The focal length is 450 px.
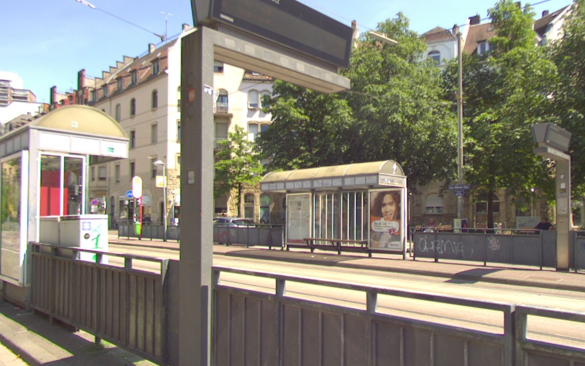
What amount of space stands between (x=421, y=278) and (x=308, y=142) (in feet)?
71.4

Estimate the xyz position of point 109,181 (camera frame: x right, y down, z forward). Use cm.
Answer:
(-2148, -13, 5493)

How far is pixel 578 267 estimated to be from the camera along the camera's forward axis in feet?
31.8

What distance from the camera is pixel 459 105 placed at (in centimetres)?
2102

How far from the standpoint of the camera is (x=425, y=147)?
22.5 m

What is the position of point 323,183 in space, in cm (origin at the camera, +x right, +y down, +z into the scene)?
(98, 1, 1385)

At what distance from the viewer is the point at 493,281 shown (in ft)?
30.4

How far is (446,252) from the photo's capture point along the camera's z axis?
40.0 ft

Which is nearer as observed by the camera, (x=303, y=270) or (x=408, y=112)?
(x=303, y=270)

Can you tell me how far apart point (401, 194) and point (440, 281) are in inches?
151

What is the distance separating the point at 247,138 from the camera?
46.7 metres

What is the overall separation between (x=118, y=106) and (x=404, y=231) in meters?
48.1

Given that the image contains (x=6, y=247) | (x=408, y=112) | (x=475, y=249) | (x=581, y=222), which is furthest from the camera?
(x=581, y=222)

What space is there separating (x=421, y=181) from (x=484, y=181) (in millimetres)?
5107

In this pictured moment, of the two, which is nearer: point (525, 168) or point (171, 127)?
point (525, 168)

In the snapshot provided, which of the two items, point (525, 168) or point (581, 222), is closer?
point (525, 168)

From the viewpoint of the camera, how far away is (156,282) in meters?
10.2

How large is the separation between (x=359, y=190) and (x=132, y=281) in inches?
290

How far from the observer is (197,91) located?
3330mm

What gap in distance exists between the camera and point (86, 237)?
537cm

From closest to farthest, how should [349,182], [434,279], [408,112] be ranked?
[434,279]
[349,182]
[408,112]

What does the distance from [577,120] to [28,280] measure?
17.6 metres

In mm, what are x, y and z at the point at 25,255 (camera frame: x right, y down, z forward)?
(-3703, 989, 6532)
